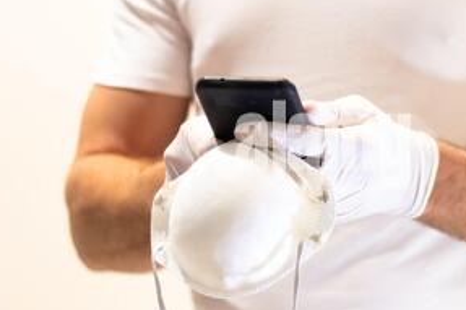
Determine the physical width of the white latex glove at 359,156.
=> Best guess: 8.9 cm.
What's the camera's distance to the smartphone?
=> The camera is 98.6 cm from the smartphone.
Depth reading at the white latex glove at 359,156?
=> Somewhere near 107.3 cm.
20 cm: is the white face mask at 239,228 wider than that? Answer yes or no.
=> no
